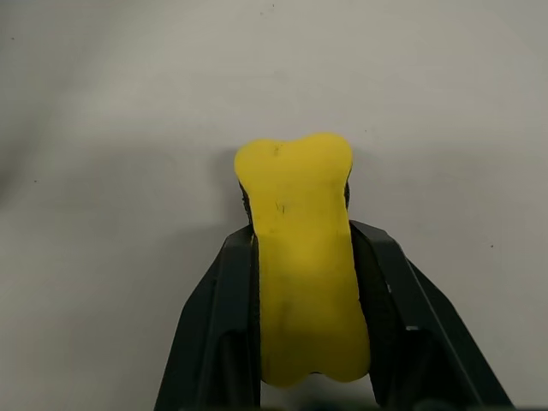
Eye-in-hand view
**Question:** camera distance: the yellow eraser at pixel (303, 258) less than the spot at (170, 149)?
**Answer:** Yes.

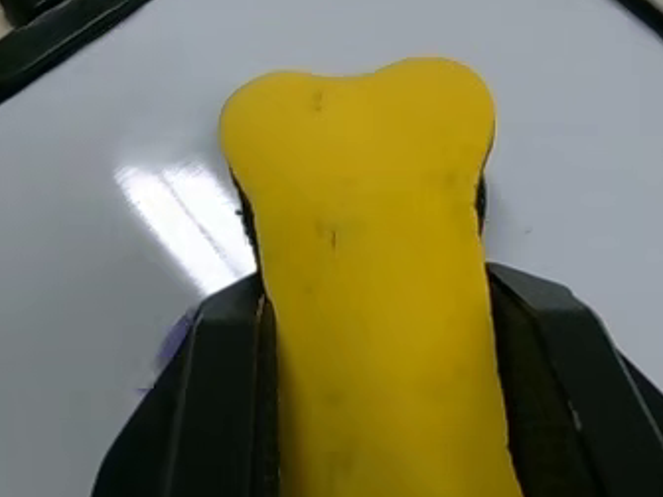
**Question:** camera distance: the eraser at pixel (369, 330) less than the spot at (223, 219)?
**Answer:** Yes.

